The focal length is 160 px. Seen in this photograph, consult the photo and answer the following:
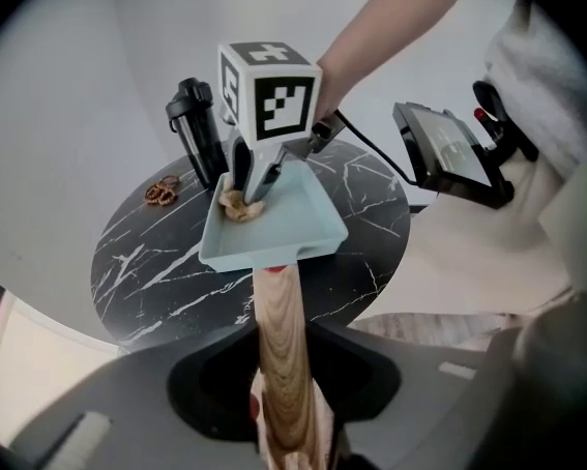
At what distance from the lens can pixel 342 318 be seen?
5.35 inches

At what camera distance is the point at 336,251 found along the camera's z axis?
19.0cm

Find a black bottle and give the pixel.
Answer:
[193,127]

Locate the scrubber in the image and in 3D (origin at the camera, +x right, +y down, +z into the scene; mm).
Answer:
(239,206), at (-80, -44, 225)

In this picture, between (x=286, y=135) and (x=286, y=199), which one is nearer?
(x=286, y=135)

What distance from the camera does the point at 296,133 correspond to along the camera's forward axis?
0.437ft

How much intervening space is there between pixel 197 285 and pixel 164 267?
0.073 meters

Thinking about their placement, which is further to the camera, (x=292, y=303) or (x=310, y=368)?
(x=292, y=303)

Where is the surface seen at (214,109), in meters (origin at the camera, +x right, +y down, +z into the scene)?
(-0.407, -0.689, 0.660)

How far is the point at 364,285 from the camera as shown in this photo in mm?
158

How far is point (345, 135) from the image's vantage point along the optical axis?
2.751ft

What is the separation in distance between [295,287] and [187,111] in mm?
311

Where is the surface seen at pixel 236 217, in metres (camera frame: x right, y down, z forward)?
(-0.085, -0.026, 0.224)

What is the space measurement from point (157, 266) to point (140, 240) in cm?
10.5

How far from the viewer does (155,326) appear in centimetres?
12.4

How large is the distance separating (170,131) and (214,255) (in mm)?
1037

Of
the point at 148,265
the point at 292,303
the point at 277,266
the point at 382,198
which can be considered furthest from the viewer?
the point at 382,198

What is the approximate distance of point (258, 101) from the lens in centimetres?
9.2

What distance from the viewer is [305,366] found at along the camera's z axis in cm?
7.6
